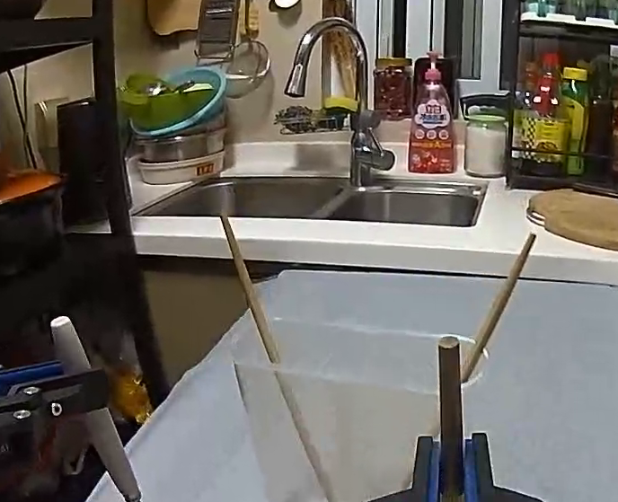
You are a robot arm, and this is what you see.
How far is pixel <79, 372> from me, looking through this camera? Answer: 23.4 centimetres
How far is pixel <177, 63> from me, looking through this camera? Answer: 145.3 centimetres
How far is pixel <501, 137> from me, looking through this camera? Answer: 115.0 centimetres
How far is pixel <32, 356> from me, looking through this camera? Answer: 83.3 centimetres
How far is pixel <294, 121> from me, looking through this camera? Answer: 120.9 centimetres
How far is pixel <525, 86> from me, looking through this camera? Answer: 107.0 centimetres
